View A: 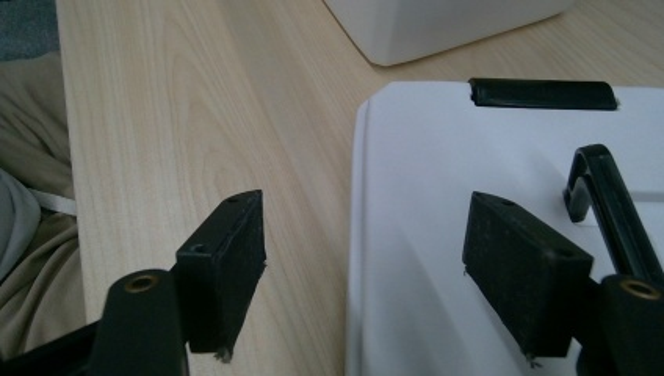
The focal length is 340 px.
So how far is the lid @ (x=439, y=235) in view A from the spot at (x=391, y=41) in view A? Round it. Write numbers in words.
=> eleven centimetres
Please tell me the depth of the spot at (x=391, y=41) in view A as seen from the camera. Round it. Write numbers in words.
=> nineteen centimetres
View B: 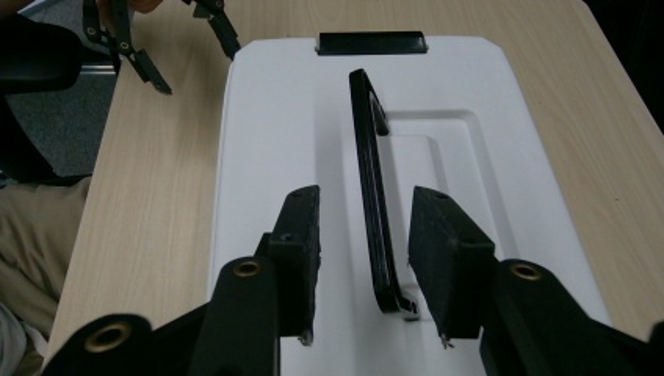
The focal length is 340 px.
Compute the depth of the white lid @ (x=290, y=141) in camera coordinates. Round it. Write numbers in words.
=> eighteen centimetres
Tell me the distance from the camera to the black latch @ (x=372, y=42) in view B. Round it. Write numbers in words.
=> twenty-one centimetres
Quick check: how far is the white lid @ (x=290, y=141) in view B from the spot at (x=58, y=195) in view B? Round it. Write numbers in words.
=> thirty-six centimetres
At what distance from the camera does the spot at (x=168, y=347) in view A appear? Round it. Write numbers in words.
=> five centimetres
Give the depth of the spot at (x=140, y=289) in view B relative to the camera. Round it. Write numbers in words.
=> twenty-eight centimetres
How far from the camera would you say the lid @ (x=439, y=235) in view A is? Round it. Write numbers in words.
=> thirteen centimetres
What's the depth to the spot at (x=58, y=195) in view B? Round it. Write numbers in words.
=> thirty-nine centimetres
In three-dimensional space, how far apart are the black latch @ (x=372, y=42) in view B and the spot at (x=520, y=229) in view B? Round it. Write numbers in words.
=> fourteen centimetres
